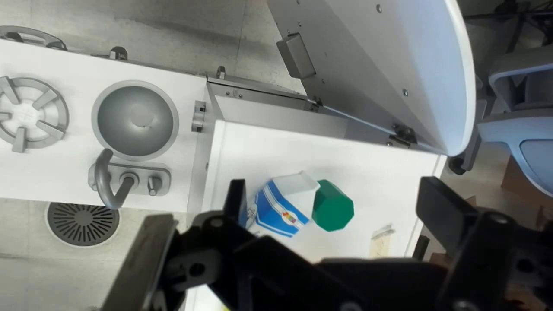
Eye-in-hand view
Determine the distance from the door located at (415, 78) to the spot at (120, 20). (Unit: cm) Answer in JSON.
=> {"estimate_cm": 98.8}
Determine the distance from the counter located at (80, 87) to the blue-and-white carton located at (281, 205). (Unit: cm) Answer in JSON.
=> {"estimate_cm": 52.2}
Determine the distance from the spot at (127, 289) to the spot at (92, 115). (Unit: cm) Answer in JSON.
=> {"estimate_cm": 62.9}
